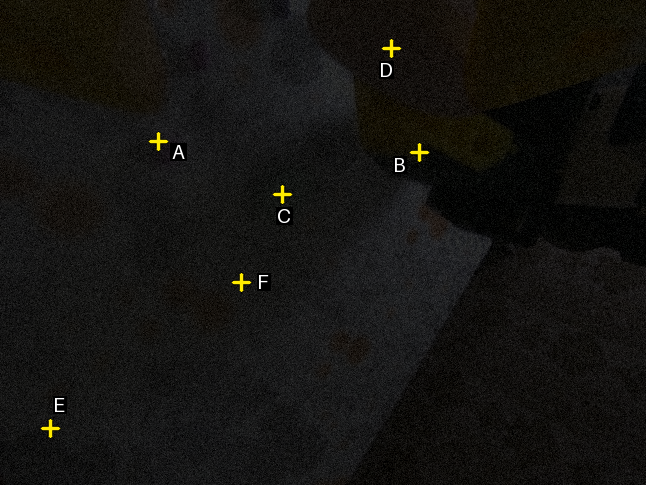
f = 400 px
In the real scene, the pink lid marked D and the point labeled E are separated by 36.3 centimetres, point to point.
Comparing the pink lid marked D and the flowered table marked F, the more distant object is the flowered table.
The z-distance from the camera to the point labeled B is 14.2 centimetres.
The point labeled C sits 35.1 centimetres from the camera.
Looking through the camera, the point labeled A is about 30.2 centimetres away.
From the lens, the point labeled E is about 30.5 centimetres away.
